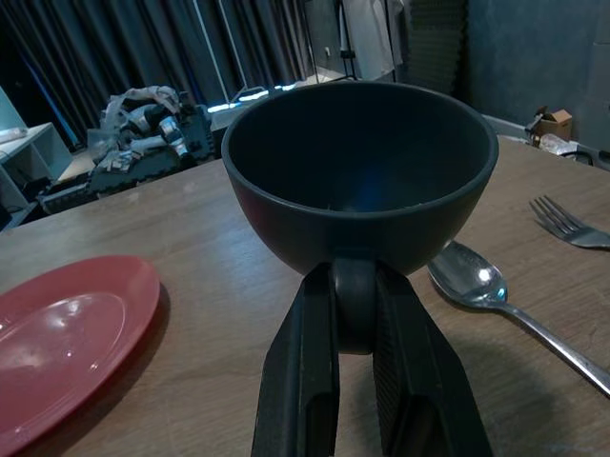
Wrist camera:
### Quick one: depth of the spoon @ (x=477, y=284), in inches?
I'd estimate 9.6 inches.

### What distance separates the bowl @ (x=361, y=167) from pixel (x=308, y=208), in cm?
approx 8.6 centimeters

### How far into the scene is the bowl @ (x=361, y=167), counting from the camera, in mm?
Depth: 175 millimeters.

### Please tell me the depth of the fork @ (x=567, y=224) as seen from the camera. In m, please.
About 0.267 meters from the camera.

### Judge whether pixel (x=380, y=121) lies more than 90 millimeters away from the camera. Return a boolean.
True

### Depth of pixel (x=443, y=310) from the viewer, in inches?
Looks like 9.2 inches.

